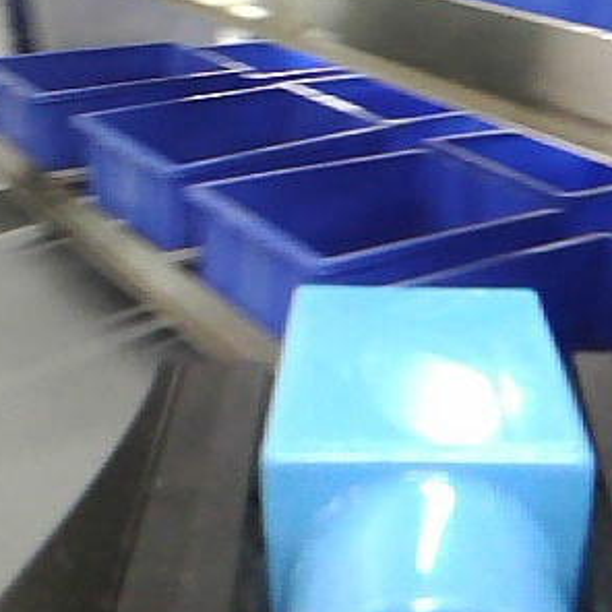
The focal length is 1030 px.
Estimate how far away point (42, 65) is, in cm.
215.6
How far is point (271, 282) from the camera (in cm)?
140.0
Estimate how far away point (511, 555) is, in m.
0.088
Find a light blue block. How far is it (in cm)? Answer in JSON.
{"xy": [424, 488], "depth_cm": 9.2}
